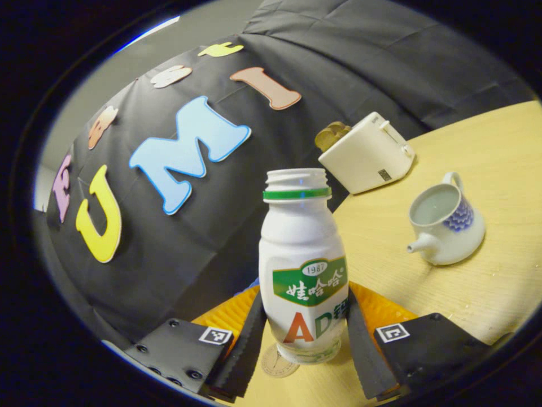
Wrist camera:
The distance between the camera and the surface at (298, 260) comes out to 8.8 cm.
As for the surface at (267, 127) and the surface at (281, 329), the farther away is the surface at (267, 127).
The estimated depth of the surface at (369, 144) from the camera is 30.7 cm.
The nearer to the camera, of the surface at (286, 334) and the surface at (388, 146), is the surface at (286, 334).
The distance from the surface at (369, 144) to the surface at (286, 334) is 37.2 cm.
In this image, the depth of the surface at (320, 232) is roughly 9.3 cm.
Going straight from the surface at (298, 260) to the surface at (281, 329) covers 6.9 cm.
